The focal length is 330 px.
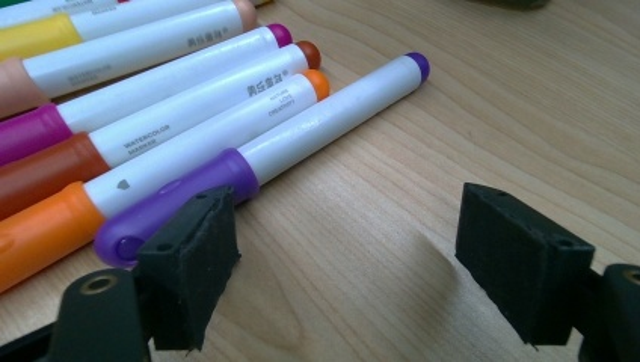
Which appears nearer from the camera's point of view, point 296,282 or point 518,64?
point 296,282

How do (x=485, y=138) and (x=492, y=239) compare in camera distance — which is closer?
(x=492, y=239)

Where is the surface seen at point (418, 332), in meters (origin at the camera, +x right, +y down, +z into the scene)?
(0.030, 0.045, 0.097)

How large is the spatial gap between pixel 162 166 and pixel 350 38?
0.352 feet

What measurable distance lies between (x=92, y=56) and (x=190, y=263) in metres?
0.11

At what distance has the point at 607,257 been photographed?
11.3 centimetres

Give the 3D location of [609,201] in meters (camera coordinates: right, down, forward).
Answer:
(0.111, 0.008, 0.125)

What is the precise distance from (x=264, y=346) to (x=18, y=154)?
9.6 cm

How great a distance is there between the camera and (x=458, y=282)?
105 mm

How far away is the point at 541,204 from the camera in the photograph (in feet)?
0.40

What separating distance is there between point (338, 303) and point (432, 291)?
0.03m

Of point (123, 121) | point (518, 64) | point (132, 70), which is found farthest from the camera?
point (518, 64)

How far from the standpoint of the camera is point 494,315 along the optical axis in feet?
0.33

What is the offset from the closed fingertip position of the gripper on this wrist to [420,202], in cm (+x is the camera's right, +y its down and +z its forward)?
(2.8, 0.1, 0.6)

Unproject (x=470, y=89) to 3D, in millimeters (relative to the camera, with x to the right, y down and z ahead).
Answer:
(68, -42, 148)

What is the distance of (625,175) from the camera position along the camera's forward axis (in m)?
0.13

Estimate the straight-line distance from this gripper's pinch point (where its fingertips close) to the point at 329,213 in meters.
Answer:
0.007

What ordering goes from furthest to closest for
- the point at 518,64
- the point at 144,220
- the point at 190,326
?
the point at 518,64 → the point at 144,220 → the point at 190,326

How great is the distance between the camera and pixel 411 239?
111mm

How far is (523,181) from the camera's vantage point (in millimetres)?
126

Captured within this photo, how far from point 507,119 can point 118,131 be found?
151 millimetres

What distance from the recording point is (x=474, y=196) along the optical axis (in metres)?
0.08

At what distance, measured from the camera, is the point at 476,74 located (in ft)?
0.50

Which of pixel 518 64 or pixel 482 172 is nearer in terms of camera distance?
pixel 482 172

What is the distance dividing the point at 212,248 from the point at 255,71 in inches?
3.10

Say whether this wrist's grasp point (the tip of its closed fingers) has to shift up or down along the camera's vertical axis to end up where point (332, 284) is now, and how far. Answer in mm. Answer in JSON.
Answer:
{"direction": "down", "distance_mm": 26}

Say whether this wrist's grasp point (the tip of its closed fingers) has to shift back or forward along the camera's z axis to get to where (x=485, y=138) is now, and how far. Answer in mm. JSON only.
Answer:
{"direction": "forward", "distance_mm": 23}
